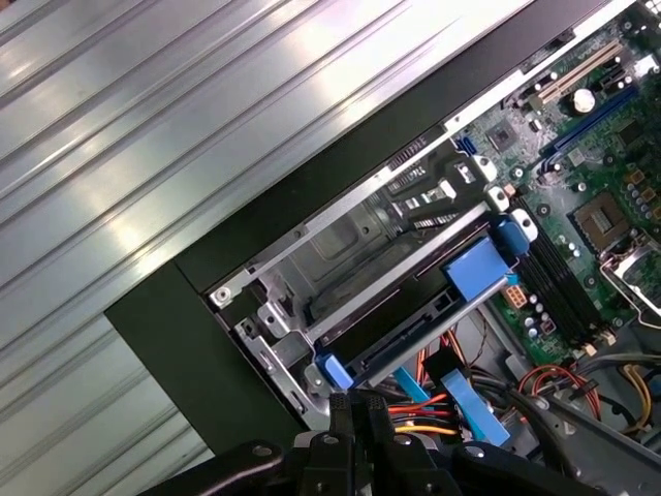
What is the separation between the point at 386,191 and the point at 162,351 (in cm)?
22.4

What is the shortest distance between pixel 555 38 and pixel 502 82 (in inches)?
1.34

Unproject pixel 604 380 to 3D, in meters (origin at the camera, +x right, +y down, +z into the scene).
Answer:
(0.247, 0.114, 0.364)

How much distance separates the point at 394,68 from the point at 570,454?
326mm

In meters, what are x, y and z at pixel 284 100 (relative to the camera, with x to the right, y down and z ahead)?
(-0.039, -0.129, 0.343)

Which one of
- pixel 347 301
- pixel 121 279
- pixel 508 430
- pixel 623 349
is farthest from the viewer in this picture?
pixel 623 349

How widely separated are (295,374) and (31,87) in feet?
1.053

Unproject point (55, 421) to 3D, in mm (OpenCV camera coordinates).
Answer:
(-224, 136, 328)

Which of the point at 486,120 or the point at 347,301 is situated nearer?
the point at 347,301

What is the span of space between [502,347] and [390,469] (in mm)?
294

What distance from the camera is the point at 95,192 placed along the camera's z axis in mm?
330

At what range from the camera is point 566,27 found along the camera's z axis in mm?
182

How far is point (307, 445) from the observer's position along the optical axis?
4.43 inches

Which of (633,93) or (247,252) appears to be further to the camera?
(633,93)

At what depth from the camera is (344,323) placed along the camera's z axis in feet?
0.637

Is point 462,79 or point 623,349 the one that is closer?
point 462,79

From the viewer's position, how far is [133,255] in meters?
0.334

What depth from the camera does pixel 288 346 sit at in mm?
191

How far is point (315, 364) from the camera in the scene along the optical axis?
188mm

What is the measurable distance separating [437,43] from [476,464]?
352 millimetres

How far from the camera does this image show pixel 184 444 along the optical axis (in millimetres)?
338

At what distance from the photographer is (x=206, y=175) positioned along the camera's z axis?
33.8 centimetres

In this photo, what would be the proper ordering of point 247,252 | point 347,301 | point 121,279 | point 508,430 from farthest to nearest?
point 121,279 → point 508,430 → point 347,301 → point 247,252
